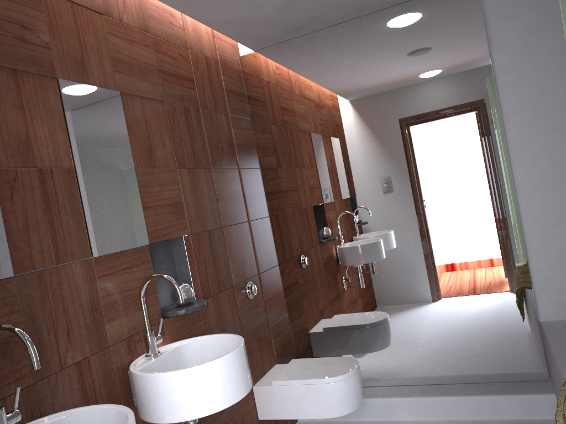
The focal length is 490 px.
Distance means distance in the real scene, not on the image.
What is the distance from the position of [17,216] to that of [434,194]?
2.11m

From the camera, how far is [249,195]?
2933 millimetres

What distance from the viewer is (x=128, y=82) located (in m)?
2.07

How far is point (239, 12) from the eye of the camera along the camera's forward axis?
2468 millimetres

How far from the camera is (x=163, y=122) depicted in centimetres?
226

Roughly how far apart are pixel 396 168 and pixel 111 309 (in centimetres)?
177

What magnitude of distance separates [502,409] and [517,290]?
0.63 meters

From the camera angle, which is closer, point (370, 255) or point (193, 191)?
point (193, 191)

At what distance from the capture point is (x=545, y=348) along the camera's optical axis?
102 inches

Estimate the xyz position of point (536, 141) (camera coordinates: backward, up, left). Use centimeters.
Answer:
(-258, 37, -134)

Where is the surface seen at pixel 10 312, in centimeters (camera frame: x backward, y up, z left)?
(-139, -28, 77)

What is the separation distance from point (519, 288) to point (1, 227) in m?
2.46

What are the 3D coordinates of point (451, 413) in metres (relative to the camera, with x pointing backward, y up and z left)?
(-2.68, -1.10, -0.92)

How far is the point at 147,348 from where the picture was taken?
1.83m

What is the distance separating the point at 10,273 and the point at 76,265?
0.81 ft

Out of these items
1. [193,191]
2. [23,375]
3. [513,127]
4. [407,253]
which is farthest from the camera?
[407,253]

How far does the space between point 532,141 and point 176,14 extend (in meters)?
1.97

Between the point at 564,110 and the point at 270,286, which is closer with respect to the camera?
the point at 564,110

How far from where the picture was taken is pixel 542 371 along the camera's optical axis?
2.64 meters

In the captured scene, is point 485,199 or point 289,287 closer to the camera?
point 485,199

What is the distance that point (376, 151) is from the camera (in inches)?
113

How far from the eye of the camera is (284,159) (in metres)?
3.09

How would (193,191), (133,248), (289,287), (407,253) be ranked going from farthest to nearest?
1. (289,287)
2. (407,253)
3. (193,191)
4. (133,248)
